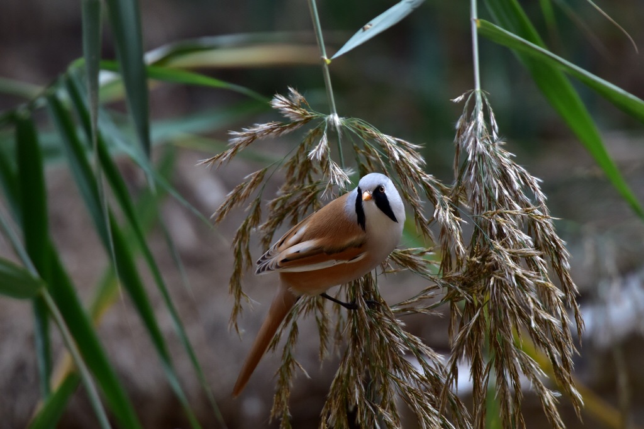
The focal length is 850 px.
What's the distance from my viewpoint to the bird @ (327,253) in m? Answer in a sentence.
The camera's distance to the bird @ (327,253) comes out to 0.425 metres.
